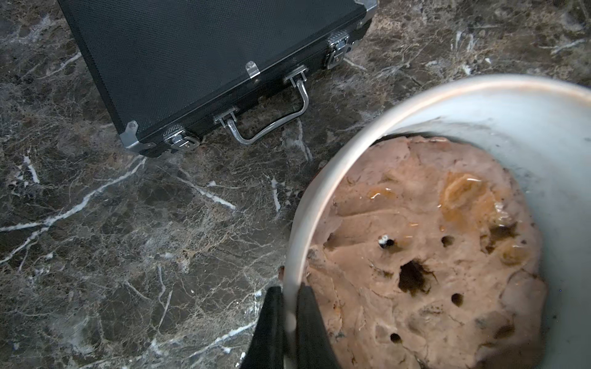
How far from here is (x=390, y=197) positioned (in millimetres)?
125

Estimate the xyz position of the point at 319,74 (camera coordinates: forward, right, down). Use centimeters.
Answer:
(27.2, 3.8, -12.8)

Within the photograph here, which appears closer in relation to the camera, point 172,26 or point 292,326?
point 292,326

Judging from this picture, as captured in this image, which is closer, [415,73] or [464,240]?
[464,240]

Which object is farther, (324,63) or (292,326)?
(324,63)

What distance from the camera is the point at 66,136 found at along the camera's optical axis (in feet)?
0.894

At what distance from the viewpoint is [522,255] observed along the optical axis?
125 millimetres

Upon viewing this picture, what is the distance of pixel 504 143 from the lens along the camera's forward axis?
119mm

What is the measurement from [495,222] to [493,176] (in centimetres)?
2.7

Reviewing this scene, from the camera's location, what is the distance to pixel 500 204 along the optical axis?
0.127 metres

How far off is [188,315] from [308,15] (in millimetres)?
347

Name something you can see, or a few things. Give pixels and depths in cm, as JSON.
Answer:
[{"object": "black case", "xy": [207, 64], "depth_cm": 21.2}, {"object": "lumpy brown fill", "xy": [415, 255], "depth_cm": 12.7}]

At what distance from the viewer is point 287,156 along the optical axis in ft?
0.867

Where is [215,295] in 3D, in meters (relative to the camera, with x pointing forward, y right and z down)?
(0.252, -0.091, 0.133)

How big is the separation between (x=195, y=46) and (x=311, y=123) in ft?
0.488

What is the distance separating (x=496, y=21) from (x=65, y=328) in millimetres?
659

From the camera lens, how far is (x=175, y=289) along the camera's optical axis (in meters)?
0.254

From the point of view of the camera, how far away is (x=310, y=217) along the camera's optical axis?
0.086m
